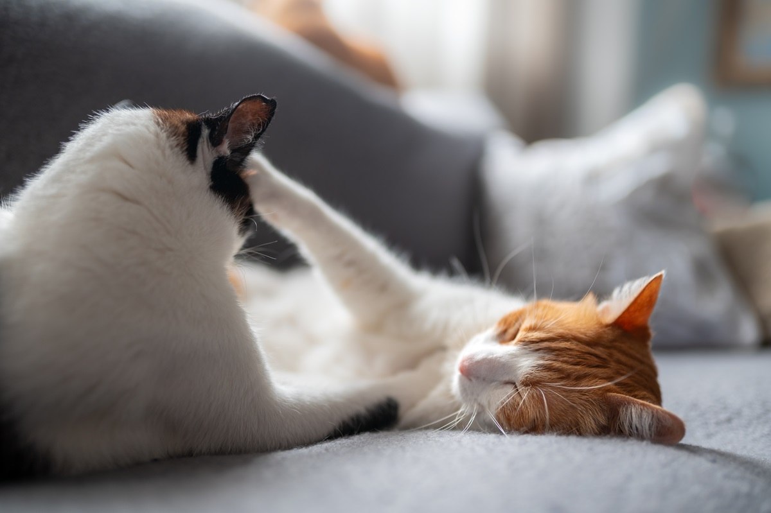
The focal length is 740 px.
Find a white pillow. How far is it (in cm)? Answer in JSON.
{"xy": [616, 219], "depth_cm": 84.3}
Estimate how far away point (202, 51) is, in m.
0.699
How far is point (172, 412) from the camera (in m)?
0.461
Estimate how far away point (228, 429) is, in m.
0.477
